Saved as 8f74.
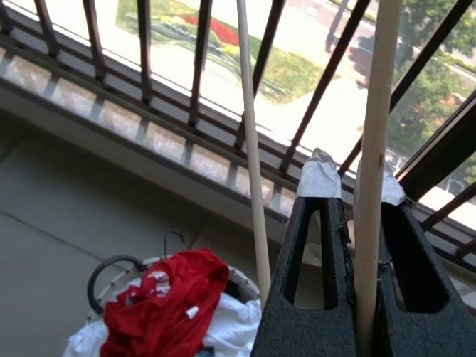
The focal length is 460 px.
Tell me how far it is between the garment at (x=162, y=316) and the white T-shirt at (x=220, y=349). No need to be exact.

approx 145 mm

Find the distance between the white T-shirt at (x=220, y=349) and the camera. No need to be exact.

It's roughly 928 mm from the lens.

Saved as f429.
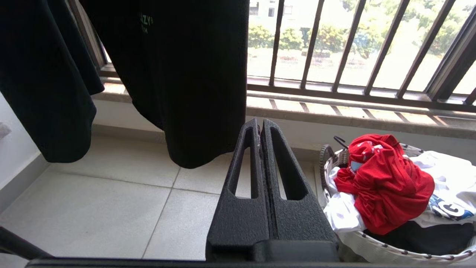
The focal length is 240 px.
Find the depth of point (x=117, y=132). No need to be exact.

Around 1168 mm.

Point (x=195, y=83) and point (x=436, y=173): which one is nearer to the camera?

Point (x=195, y=83) is nearer.

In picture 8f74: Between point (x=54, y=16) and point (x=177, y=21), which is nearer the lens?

Closer: point (x=177, y=21)

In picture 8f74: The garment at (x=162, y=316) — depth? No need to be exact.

It's 871 mm away.

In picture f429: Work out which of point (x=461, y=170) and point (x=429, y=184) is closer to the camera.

Should be point (x=429, y=184).

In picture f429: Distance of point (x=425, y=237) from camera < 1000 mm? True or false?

True

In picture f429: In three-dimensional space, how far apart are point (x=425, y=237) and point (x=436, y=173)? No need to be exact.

Just about 185 mm.

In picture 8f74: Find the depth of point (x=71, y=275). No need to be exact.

Approximately 1300 mm.

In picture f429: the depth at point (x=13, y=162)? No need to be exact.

Maybe 943 mm.

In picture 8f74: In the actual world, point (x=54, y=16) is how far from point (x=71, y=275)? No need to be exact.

About 647 mm, straight-line.

